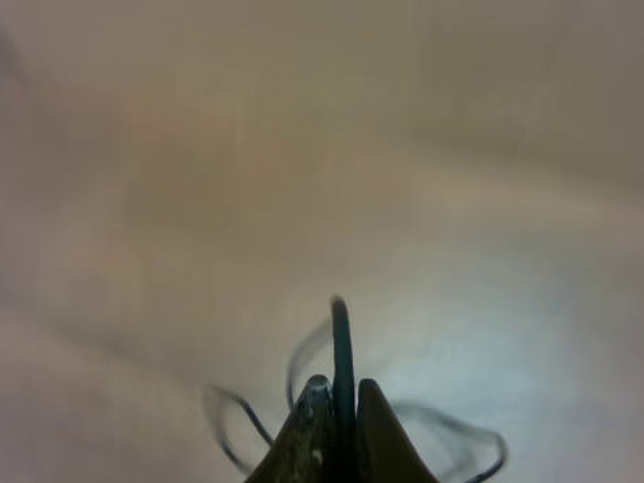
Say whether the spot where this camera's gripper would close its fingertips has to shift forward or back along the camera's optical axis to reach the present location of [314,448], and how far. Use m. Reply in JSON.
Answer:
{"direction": "back", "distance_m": 0.031}

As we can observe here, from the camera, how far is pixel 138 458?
1.493 feet

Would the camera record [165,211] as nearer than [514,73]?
No

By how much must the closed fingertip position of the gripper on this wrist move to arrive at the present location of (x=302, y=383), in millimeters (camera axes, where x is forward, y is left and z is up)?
(357, 26, -111)

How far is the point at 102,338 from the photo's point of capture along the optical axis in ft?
1.693

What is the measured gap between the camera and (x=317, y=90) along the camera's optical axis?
1.853 ft

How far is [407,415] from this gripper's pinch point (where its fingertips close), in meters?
0.360

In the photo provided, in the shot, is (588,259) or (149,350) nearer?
(588,259)

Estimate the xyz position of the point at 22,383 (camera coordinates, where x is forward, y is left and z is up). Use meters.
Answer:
(0.514, 0.337, -0.160)

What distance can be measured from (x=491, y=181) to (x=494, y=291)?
0.134m

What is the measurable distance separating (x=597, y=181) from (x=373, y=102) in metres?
0.280

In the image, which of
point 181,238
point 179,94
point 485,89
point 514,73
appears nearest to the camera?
point 514,73

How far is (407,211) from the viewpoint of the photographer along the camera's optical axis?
505 millimetres

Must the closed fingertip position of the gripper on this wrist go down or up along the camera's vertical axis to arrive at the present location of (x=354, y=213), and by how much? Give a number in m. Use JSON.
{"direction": "up", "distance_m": 0.067}

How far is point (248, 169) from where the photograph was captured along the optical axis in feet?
1.875

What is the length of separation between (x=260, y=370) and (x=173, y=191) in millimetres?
265

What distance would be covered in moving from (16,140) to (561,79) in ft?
2.417

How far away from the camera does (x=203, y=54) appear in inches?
23.12

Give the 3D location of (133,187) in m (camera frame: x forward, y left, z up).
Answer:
(0.596, 0.249, 0.072)

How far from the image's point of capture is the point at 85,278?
1.816ft

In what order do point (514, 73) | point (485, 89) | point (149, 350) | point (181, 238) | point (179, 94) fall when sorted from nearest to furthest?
point (514, 73) → point (485, 89) → point (149, 350) → point (181, 238) → point (179, 94)

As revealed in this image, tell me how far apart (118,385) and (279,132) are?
35.9cm

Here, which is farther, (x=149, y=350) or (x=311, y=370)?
(x=149, y=350)

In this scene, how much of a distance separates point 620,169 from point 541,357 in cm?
24.2

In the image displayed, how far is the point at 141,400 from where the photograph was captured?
47.8cm

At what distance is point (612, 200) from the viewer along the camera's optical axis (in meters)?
0.462

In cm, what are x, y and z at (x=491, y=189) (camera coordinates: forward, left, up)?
(49.5, -19.9, 6.0)
